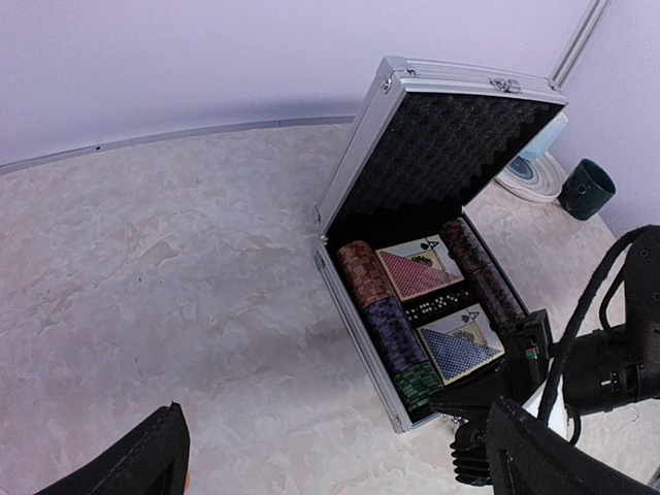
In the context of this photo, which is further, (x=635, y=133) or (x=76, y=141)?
(x=635, y=133)

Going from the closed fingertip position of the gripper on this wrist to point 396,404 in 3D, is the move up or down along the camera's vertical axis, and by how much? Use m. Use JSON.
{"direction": "down", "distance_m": 0.086}

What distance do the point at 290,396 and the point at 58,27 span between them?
490mm

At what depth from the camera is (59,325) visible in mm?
289

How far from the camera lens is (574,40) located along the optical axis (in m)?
0.587

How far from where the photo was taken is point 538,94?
25.2 centimetres

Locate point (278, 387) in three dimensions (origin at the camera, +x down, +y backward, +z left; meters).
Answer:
(0.126, -0.312, 0.047)

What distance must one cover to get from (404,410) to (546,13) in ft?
2.409

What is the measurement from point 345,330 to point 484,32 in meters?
0.560

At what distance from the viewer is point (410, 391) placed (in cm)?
29.6

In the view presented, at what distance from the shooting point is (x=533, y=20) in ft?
1.734

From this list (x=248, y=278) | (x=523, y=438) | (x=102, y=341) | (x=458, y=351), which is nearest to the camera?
(x=523, y=438)

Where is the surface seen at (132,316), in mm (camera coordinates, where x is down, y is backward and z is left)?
(66, -317, 194)

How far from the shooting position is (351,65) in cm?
52.0

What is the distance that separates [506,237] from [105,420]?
54.1 cm

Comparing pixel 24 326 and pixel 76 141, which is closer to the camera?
pixel 24 326

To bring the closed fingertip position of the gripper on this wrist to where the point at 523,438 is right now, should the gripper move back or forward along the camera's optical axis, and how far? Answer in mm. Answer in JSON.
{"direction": "back", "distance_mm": 23}

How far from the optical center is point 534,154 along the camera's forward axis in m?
0.595

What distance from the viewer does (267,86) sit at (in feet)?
1.640

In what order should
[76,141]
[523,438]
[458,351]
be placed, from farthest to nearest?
[76,141] → [458,351] → [523,438]

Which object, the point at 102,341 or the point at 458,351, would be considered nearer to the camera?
the point at 102,341

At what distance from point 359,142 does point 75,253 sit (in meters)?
0.326

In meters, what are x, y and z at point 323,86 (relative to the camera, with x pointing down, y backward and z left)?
(-0.255, -0.536, 0.012)

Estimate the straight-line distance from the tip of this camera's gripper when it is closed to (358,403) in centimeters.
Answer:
24.3

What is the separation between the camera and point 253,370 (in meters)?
0.316

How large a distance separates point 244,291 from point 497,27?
2.009ft

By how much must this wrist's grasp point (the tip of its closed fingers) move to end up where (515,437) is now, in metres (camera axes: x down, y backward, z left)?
(-0.003, 0.019, -0.045)
